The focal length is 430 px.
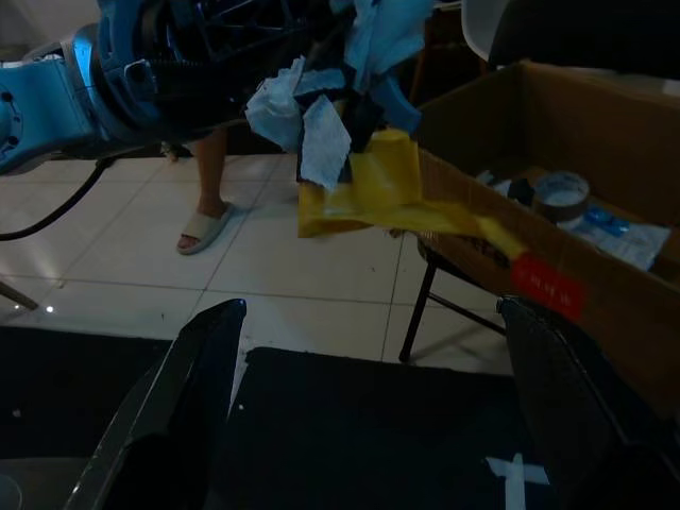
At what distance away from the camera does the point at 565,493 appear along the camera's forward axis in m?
0.075

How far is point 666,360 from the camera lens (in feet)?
1.321

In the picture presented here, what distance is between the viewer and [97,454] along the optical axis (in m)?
0.063

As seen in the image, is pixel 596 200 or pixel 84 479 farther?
pixel 596 200

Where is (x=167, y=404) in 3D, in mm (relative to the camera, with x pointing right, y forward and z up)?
(-27, 68, -25)

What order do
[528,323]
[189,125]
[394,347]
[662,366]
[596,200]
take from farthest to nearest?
[394,347] → [596,200] → [662,366] → [189,125] → [528,323]

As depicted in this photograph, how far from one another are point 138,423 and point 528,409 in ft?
0.246

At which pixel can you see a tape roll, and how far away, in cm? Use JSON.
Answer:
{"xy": [559, 192], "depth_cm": 63.5}

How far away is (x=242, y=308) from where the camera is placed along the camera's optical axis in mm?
111

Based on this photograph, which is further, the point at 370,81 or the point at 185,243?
the point at 185,243

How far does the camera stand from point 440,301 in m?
0.966

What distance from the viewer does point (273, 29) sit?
0.139 meters

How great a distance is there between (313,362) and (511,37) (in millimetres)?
745

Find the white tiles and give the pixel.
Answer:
[266,266]

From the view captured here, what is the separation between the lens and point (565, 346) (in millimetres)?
79

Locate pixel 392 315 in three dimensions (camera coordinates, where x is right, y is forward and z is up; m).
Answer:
(0.129, 1.023, -0.161)

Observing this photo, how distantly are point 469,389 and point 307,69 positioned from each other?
2.810 ft

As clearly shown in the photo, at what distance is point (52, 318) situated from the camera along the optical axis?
119.2 centimetres

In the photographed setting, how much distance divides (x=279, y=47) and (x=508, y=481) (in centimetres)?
84.9

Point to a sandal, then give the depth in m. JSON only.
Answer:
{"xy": [203, 225], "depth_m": 1.320}
